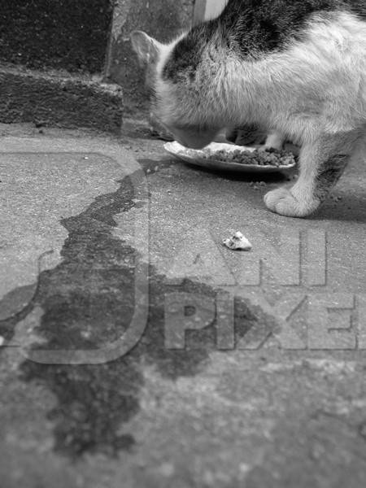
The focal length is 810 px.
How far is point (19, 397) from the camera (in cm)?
58.1
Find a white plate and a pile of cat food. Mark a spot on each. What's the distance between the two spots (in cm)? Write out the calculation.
White plate: at (218, 163), depth: about 100.1 cm
Pile of cat food: at (251, 157), depth: about 104.6 cm
Difference in the image plane: about 4.7 cm
Depth difference = 104.6 - 100.1 = 4.5 cm
Straight-line distance = sqrt(difference in the image plane^2 + depth difference^2) = sqrt(4.7^2 + 4.5^2) = 6.5 cm
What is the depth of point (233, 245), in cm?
78.9
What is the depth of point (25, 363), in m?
0.603
